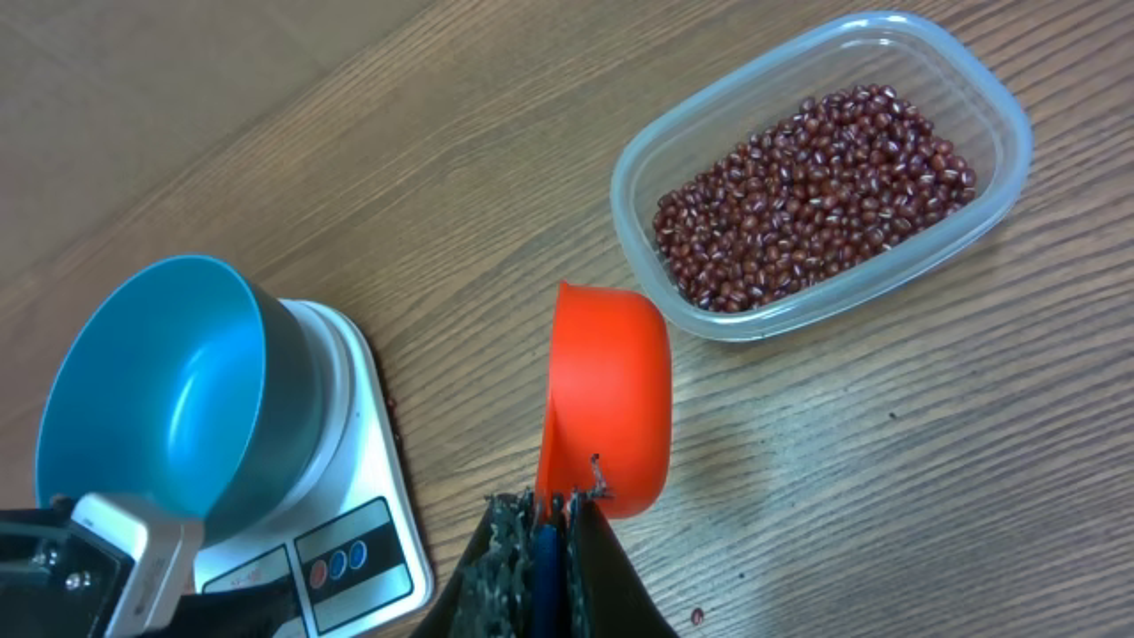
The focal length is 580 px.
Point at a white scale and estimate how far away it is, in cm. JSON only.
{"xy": [364, 468], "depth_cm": 33.4}
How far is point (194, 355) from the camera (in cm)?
37.4
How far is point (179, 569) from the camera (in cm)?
21.4
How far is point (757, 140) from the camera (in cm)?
29.0
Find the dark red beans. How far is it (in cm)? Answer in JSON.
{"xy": [815, 169], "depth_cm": 26.7}
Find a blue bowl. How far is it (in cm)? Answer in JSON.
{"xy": [151, 390], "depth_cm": 36.4}
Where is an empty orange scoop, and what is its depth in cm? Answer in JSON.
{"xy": [606, 399], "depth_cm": 12.2}
